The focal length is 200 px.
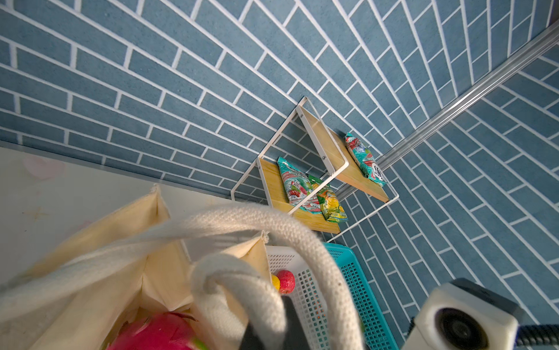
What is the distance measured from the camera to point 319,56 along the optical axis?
0.433 meters

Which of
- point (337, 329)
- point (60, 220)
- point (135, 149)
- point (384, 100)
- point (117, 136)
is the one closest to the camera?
point (337, 329)

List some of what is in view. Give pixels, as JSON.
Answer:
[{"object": "pink dragon fruit", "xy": [156, 334]}]

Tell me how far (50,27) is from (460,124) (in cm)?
94.0

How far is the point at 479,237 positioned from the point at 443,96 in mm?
382

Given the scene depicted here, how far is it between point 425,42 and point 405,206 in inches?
17.25

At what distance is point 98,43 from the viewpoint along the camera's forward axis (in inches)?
11.99

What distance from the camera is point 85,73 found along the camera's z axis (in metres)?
0.324

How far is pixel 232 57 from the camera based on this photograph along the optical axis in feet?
1.252

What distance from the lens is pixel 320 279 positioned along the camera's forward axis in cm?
7.5

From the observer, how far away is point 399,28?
0.441m

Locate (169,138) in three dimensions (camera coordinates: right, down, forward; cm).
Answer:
(-25.9, -7.7, 46.2)

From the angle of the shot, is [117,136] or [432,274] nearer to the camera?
[117,136]

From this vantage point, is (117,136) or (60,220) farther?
(117,136)

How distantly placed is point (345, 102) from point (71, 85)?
1.825 feet

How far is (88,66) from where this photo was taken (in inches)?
12.58

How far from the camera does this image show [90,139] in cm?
40.1

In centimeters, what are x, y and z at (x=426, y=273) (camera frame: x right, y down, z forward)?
(43.9, 27.8, 58.8)
